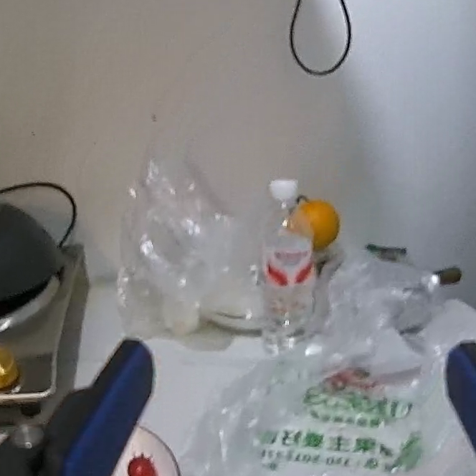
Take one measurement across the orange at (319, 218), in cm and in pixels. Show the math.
Physical span ~ 8.3 cm
Edge pixels: (310, 200), (331, 242)
Span in pixels = sqrt((331 - 310)**2 + (242 - 200)**2) = 47 px
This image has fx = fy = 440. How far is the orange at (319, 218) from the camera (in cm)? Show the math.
Distance from the camera = focal length * physical span / span in pixels = 440 * 8.3 / 47 = 77.7 cm
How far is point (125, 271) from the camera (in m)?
0.542
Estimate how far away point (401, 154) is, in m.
0.906
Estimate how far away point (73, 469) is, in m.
0.068
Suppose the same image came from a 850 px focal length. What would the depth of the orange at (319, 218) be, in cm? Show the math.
Distance from the camera = focal length * physical span / span in pixels = 850 * 8.3 / 47 = 150.1 cm
